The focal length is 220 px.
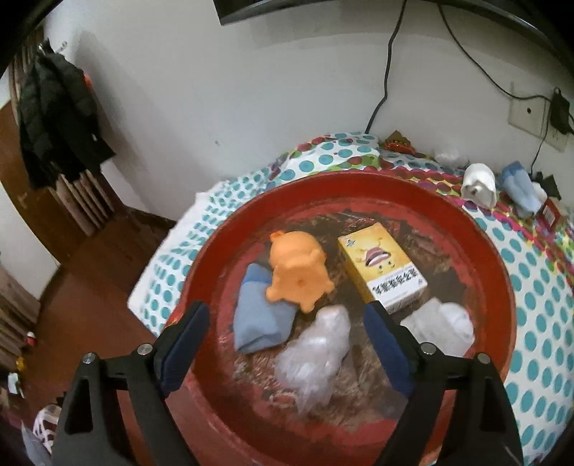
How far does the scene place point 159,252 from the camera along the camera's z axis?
0.524m

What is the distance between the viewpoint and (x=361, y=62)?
0.284 metres

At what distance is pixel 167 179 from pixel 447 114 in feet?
3.658

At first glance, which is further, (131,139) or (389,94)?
(131,139)

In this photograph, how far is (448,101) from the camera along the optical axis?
25.1 cm

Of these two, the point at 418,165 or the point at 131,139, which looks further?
the point at 131,139

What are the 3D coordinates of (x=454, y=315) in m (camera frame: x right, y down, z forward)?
(0.127, 0.054, 0.124)

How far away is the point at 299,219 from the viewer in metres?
0.291

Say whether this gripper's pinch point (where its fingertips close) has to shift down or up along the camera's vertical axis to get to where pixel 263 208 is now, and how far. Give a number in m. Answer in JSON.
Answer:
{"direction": "up", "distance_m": 0.079}

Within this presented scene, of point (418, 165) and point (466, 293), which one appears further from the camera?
point (418, 165)

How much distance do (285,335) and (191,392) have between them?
0.299ft

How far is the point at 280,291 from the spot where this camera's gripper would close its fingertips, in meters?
0.039

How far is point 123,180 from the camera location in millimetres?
1306

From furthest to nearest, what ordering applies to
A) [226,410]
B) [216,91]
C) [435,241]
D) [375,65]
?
[216,91] > [375,65] > [435,241] > [226,410]

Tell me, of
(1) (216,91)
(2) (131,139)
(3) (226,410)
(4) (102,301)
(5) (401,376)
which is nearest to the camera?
(5) (401,376)

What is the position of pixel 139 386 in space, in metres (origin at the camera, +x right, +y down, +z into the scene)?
(-0.046, 0.045, 0.047)

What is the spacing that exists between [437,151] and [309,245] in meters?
0.329

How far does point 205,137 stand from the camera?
0.623 m

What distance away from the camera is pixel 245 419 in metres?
0.138

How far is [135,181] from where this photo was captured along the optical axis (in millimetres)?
1198

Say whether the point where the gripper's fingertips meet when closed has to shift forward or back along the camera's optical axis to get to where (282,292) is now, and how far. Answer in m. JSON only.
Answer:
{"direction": "forward", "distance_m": 0.040}

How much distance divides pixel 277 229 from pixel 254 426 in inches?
8.91

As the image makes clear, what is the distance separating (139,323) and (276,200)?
1185mm

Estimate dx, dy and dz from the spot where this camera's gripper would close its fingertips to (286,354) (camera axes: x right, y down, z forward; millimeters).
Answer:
(1, 45, 14)

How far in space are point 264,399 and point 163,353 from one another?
13.0 cm

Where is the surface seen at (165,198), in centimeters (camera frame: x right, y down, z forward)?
(-69.5, -25.8, 112.1)

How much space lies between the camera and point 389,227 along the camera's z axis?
251 millimetres
